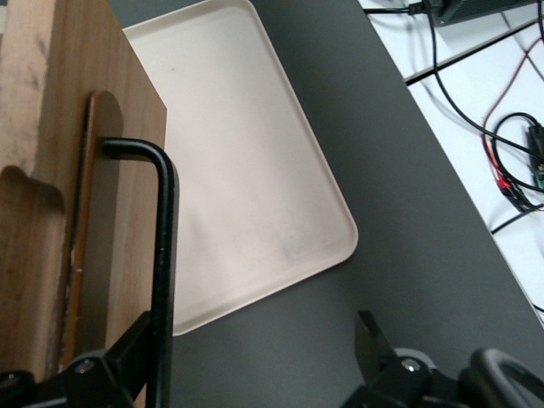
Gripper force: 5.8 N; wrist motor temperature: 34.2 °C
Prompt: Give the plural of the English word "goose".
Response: Geese

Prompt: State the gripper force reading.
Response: The gripper force is 5.8 N.

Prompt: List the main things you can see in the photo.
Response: Pale tray, wooden object, black bar, cables, grey surface

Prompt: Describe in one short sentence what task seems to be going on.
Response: The robot seems to be working with a wooden object beside a pale tray, though the exact task isn't clear.

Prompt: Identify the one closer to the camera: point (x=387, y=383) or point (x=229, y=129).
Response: point (x=387, y=383)

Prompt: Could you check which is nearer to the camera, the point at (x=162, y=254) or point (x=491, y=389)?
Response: point (x=491, y=389)

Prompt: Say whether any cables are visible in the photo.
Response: Yes, on the right

